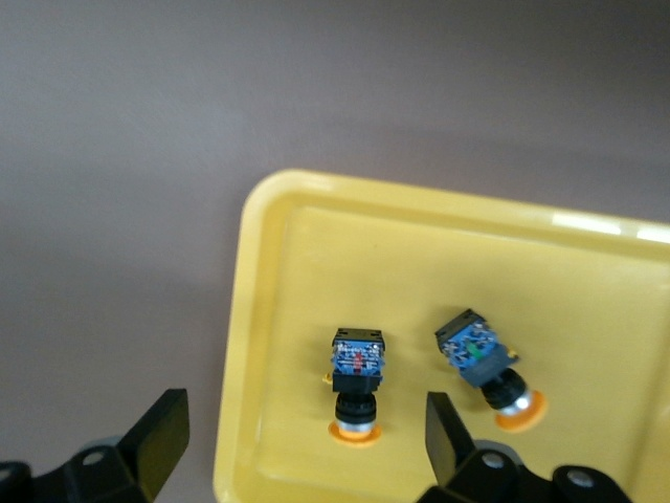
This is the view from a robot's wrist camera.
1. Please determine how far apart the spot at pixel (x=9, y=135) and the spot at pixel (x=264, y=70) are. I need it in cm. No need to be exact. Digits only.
20
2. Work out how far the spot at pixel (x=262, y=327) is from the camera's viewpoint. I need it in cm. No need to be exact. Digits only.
29
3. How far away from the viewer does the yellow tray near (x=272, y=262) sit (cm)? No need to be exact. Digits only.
29
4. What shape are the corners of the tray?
Rounded
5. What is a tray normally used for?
Holding or carrying items
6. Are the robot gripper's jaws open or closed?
Open
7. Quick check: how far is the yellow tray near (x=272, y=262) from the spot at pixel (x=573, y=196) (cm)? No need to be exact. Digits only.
21
